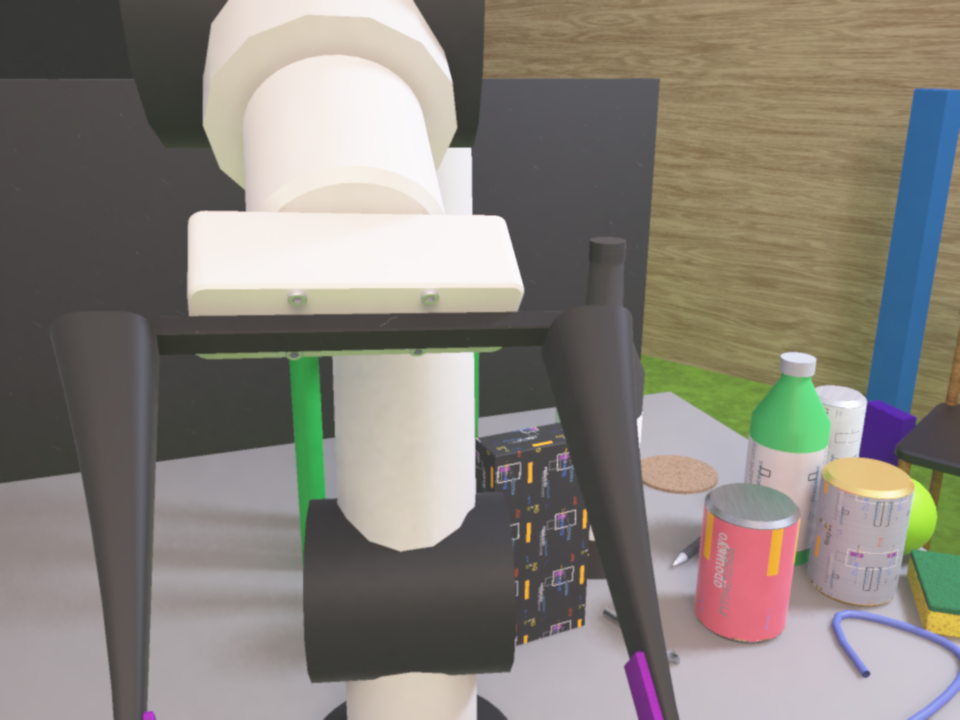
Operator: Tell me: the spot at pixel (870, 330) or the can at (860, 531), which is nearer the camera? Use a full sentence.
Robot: Between the spot at pixel (870, 330) and the can at (860, 531), the one that comes first in depth is the can at (860, 531).
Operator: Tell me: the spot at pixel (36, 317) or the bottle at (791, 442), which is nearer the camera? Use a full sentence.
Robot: Between the spot at pixel (36, 317) and the bottle at (791, 442), the one that comes first in depth is the bottle at (791, 442).
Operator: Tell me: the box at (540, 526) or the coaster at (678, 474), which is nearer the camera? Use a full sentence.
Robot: Between the box at (540, 526) and the coaster at (678, 474), the one that comes first in depth is the box.
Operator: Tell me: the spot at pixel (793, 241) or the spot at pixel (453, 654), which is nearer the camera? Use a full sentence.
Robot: Between the spot at pixel (793, 241) and the spot at pixel (453, 654), the one that comes first in depth is the spot at pixel (453, 654).
